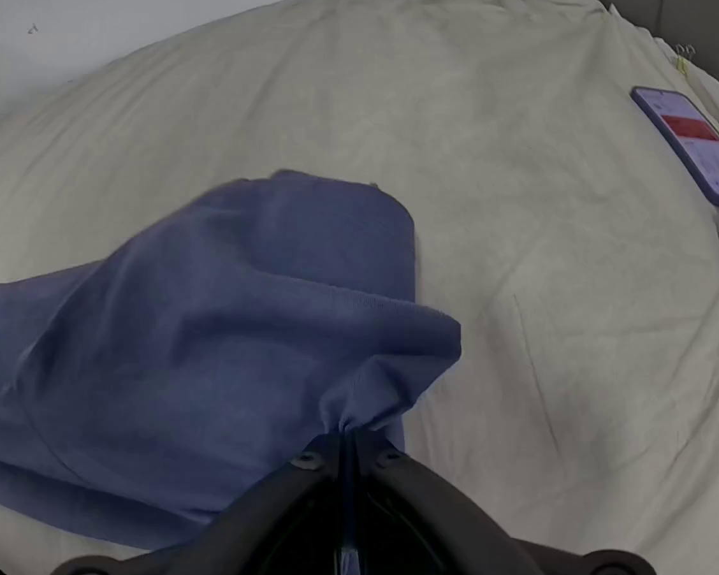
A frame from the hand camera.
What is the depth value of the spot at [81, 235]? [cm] 24.8 cm
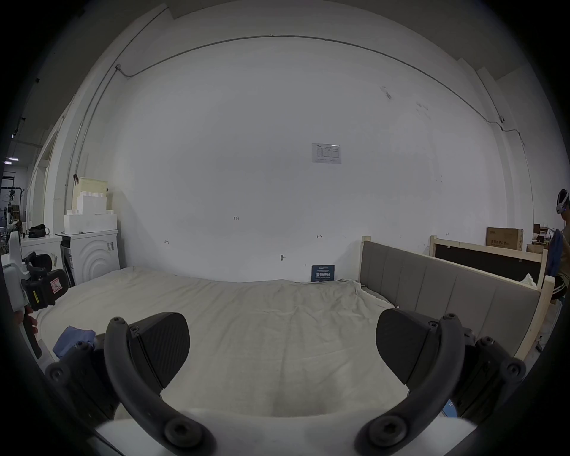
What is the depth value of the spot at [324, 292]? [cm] 96.7 cm
